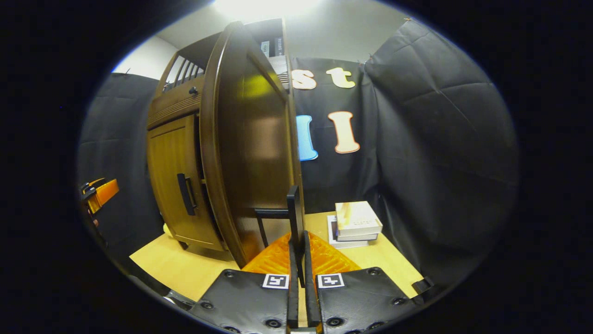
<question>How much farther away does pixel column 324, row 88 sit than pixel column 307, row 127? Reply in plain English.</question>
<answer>Close to 130 millimetres.</answer>
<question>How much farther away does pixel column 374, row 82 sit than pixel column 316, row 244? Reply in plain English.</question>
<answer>Close to 768 millimetres.</answer>
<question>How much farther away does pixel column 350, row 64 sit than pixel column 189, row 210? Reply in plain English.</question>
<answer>Close to 675 millimetres.</answer>
